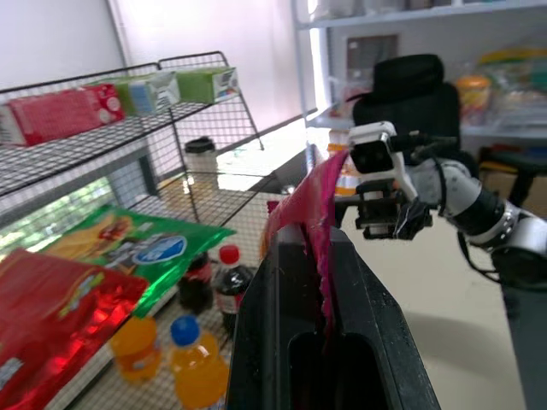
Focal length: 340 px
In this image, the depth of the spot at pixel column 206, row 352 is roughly 13.4 inches.
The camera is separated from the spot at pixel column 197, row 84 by 16.8 inches.
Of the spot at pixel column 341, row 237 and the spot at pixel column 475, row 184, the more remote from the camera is the spot at pixel column 475, row 184.
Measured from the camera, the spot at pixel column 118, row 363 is 15.5 inches away.
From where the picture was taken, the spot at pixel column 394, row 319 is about 2.5 inches away.
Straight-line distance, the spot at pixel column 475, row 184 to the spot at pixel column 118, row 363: 18.4 inches.
